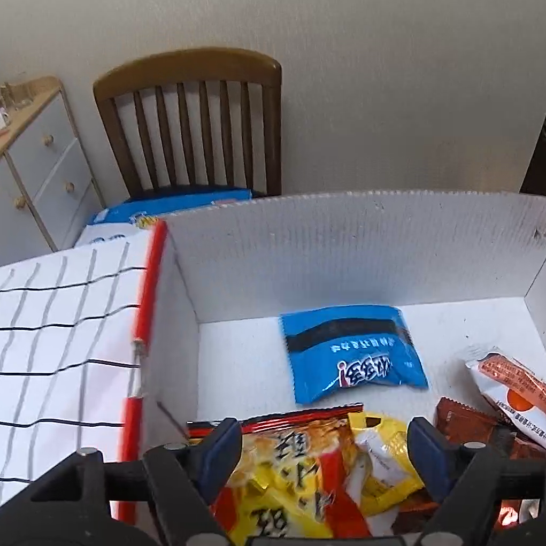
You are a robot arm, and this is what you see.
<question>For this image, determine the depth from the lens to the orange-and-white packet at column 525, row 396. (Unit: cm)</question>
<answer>21.4 centimeters.</answer>
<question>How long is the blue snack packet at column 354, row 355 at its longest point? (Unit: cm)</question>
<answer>Best guess, 8.7 centimeters.</answer>
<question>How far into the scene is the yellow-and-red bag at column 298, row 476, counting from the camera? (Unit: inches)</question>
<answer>Depth: 7.4 inches.</answer>
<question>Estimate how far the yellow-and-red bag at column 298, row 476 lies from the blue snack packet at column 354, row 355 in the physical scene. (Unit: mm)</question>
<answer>Looks like 92 millimeters.</answer>
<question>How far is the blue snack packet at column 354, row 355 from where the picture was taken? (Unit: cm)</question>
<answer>About 25.3 centimeters from the camera.</answer>
